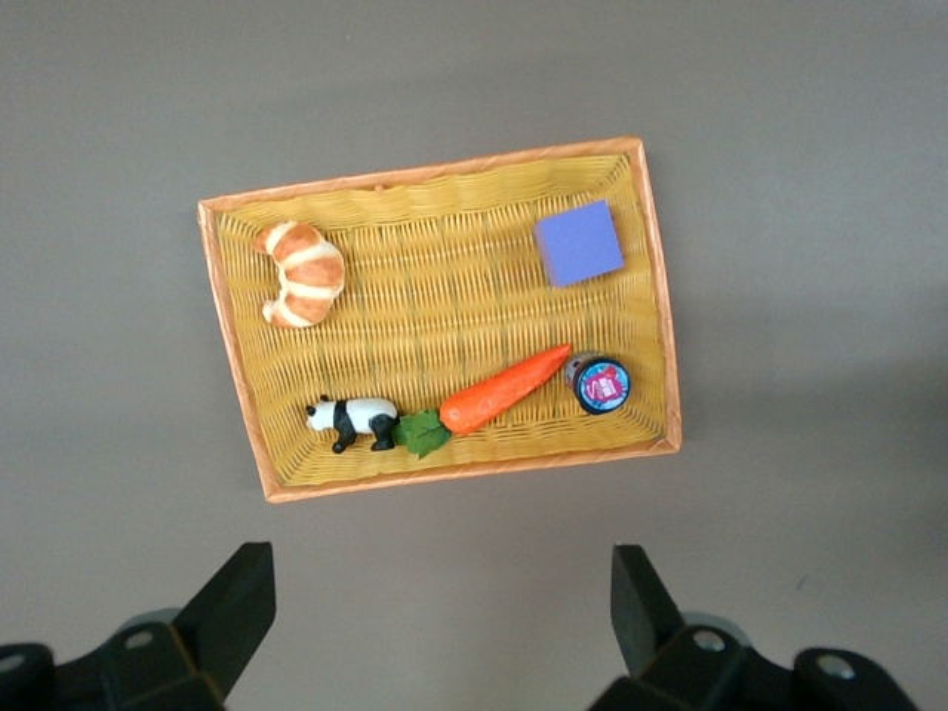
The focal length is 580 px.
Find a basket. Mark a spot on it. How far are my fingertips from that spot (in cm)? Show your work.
Where the fingertips would meet: at (442, 578), depth ≈ 16.4 cm
Basket: at (446, 302), depth ≈ 56.9 cm
Forward = object depth - fingertip depth = 56.9 - 16.4 = 40.5 cm
Right of the fingertips ≈ -2.1 cm
Down from the fingertips ≈ -12.1 cm
Straight-line distance = √(forward² + right² + down²) = √(40.5² + (-2.1)² + (-12.1)²) = 42.3 cm
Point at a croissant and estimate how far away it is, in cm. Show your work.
Pixel: (311, 265)
Edges: (294, 222), (308, 324)
Size in pixels = √((308 - 294)² + (324 - 222)²) = 103 px
Real size ≈ 9.5 cm
Distance from the camera = focal length · real size / size in pixels = 580 · 9.5 / 103 = 53.5 cm
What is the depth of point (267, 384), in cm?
55.3
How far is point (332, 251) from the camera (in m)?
0.54
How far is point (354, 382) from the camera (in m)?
0.58
